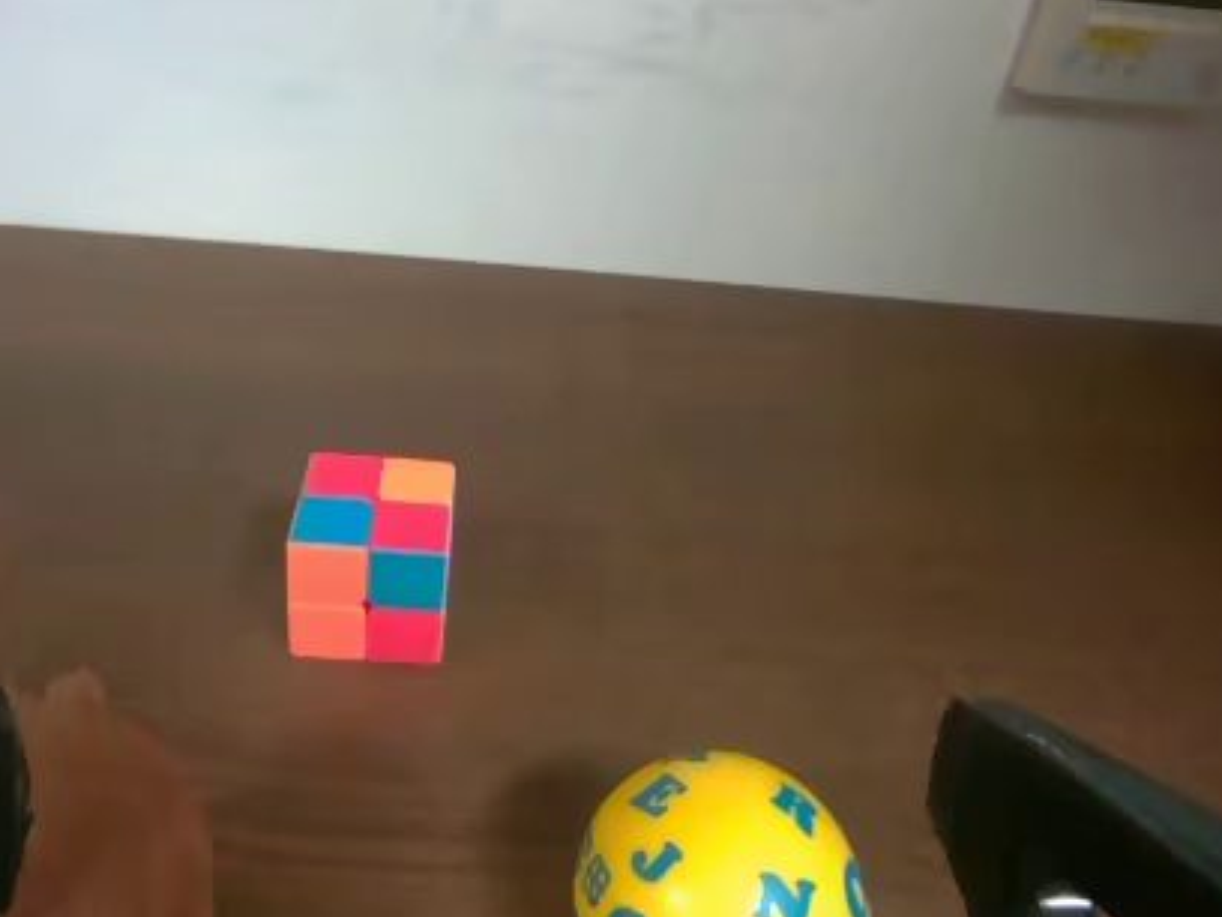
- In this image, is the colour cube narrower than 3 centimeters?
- No
